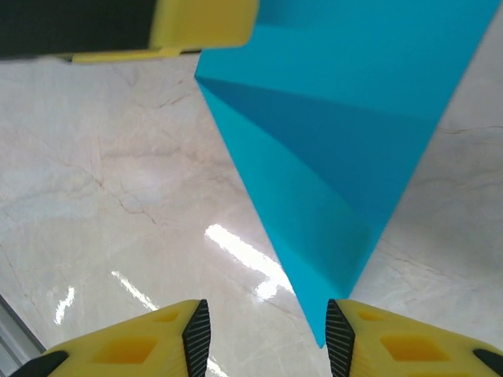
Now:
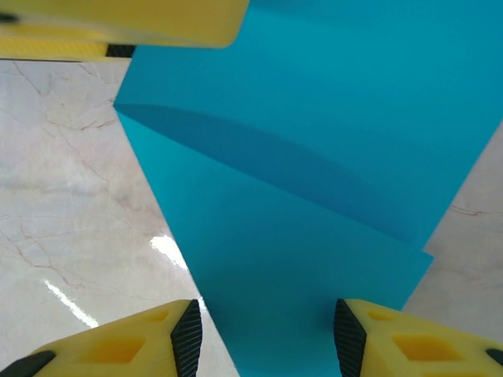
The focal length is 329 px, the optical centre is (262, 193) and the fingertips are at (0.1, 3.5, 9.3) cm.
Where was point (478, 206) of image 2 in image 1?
[459, 125]
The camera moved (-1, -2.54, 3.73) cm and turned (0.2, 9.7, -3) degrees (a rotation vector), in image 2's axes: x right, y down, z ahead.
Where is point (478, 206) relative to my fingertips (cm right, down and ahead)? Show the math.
Same point in image 1: (459, 125)
Lens distortion: small
Corrected for the turn = (459, 125) rotated by (-0.2, -9.7, 3) degrees = (392, 140)
Parallax in x = 392 - 478 = -86 px
Pixels from centre = 392 - 262 = 130 px
Depth = (focal length * move right - pixels from centre * move ahead) / parallax = (329 * (-1) - 130 * 3.73) / (-86) = (-329 - 484.9) / (-86) = -813.9 / (-86) = 9.5 cm
Right of the camera = (x - centre x) * depth / focal length = (478 - 262) * 9.5 / 329 = 6.2 cm
Down from the camera = (y - centre y) * depth / focal length = (206 - 193) * 9.5 / 329 = 0.4 cm
Offset = (right, down, depth) - fingertips = (6.2, 0.4, 9.5) - (0.1, 3.5, 9.3) = (6.1, -3.1, 0.2) cm
Between the fingers? no
